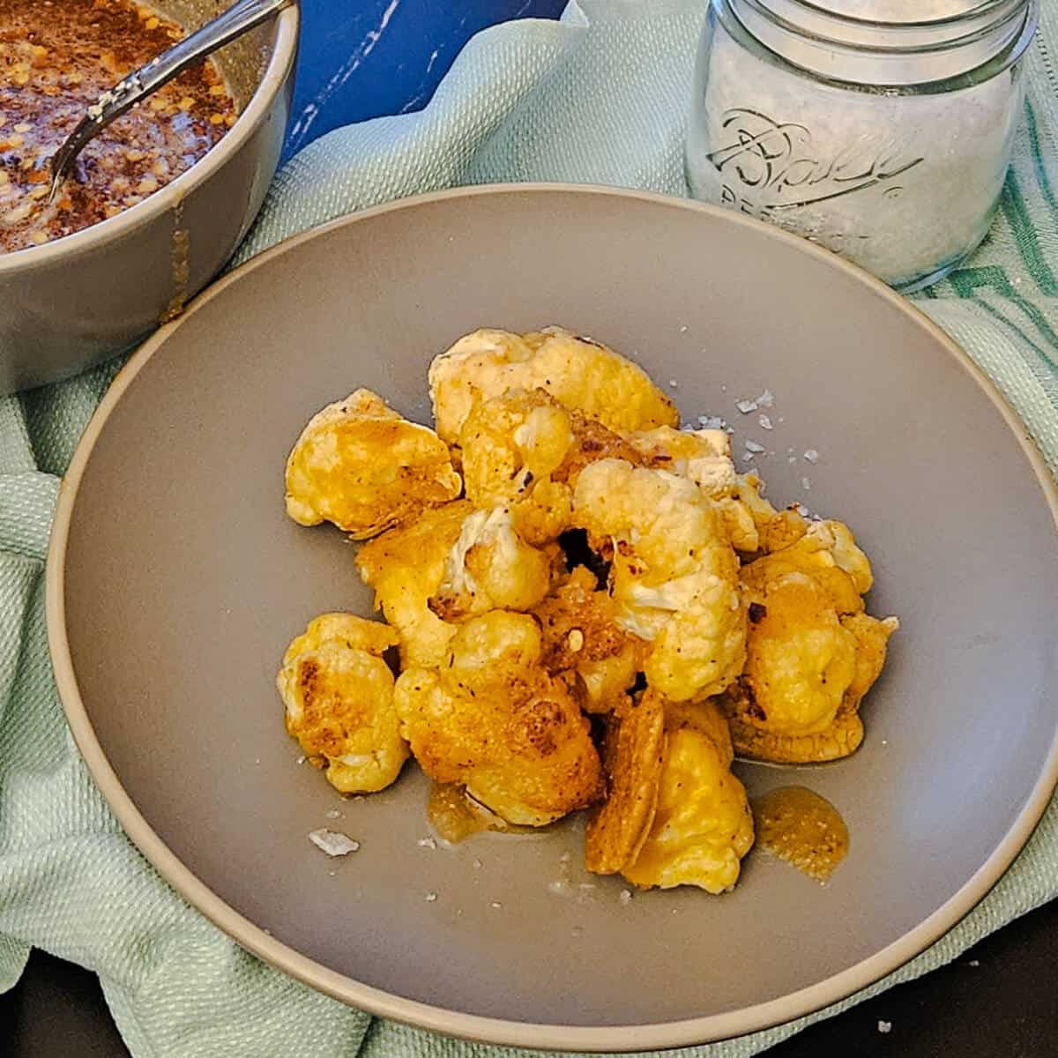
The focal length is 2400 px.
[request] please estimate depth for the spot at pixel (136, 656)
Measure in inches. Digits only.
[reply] 22.2
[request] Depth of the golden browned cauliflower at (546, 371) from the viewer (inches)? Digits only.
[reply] 22.3
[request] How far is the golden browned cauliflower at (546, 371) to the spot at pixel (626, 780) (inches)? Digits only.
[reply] 4.1
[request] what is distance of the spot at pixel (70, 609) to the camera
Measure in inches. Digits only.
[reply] 22.0
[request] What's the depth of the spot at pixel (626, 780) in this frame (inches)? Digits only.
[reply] 20.7
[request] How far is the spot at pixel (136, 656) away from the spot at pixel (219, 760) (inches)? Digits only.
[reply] 1.3
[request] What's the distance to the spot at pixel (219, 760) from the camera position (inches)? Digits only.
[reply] 21.7
